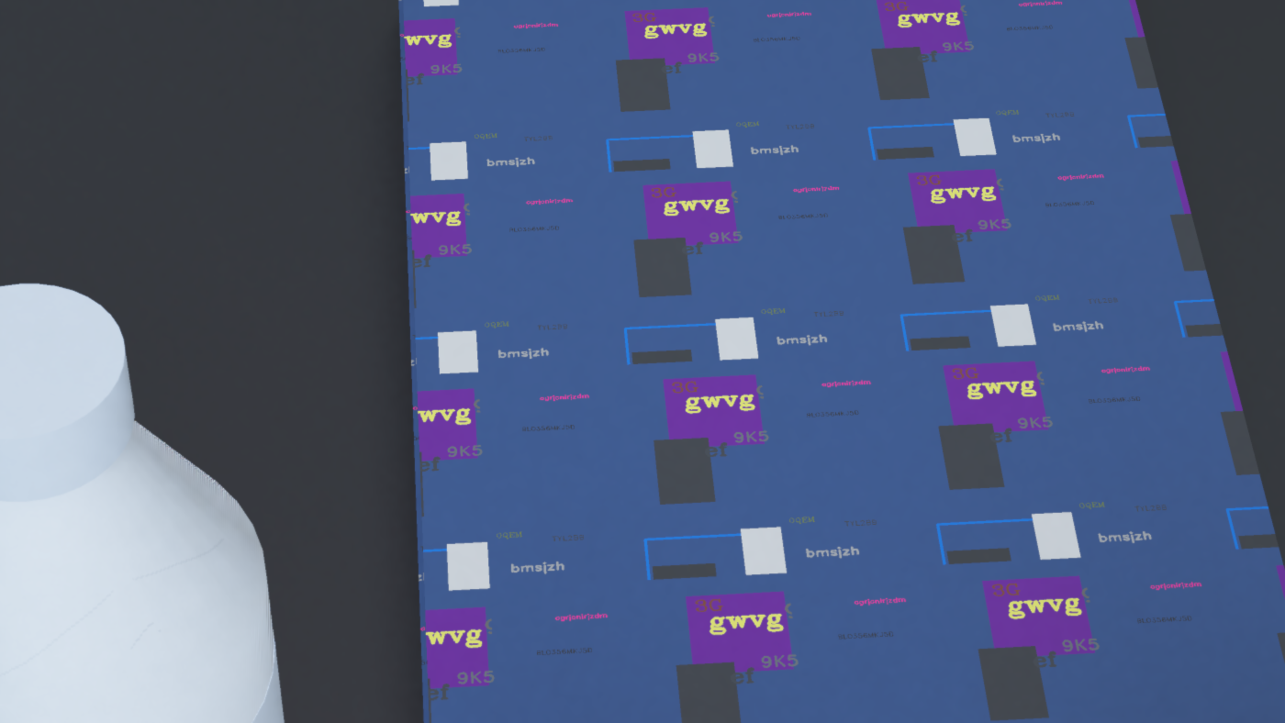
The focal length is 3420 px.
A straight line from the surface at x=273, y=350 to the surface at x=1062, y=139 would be 6.8in long.
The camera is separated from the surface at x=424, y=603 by 25.0in.
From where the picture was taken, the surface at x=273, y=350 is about 27.9in away.
